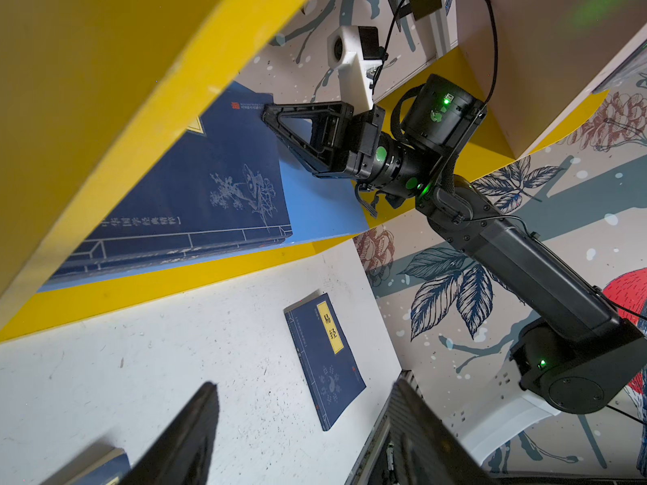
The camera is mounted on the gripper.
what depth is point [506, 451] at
30.0in
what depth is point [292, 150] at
11.0in
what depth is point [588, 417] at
26.7in
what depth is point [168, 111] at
2.2in
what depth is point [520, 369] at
15.8in
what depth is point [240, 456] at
12.4in
